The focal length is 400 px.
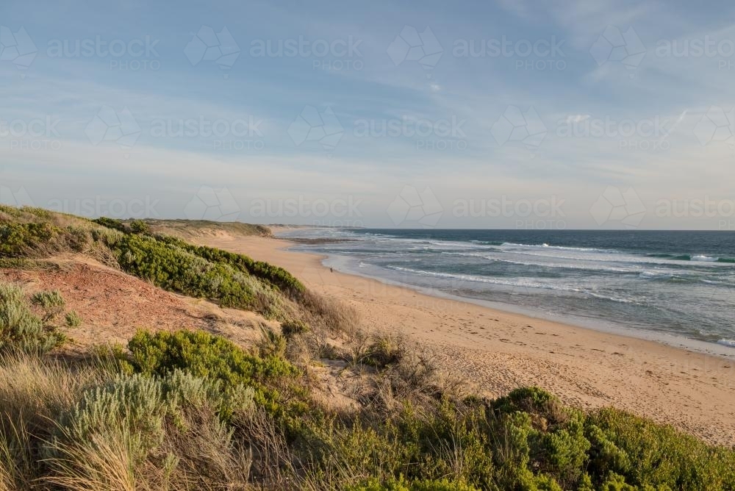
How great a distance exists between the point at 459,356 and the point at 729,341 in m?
8.94

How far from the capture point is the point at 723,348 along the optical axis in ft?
36.9

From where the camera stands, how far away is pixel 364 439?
3.27m

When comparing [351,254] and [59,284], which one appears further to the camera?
[351,254]

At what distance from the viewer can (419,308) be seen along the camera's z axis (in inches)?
603

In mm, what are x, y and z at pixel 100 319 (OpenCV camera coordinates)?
(-4195, 1160, 6270)

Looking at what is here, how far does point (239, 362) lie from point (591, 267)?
33.2 metres

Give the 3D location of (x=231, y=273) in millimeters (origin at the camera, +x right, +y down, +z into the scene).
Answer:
(-3511, 710, 10281)

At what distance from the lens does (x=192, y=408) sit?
11.6 ft

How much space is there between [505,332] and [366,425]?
936cm

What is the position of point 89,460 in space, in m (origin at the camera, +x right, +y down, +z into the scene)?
(-1.83, 1.41, 2.62)

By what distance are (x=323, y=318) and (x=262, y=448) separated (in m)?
6.14

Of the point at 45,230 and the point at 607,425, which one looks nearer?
the point at 607,425

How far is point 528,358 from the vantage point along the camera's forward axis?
31.7 feet

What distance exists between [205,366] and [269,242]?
185 feet

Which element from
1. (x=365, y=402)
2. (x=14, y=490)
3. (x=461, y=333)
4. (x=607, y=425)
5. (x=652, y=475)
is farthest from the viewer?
(x=461, y=333)

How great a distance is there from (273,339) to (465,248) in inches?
1993

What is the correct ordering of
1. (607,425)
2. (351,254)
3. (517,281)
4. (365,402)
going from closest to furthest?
(607,425) → (365,402) → (517,281) → (351,254)

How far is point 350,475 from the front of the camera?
2920mm

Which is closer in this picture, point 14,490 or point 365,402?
point 14,490

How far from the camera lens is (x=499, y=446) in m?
3.48

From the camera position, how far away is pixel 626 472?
11.3 feet

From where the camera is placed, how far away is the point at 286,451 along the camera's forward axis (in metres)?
3.36
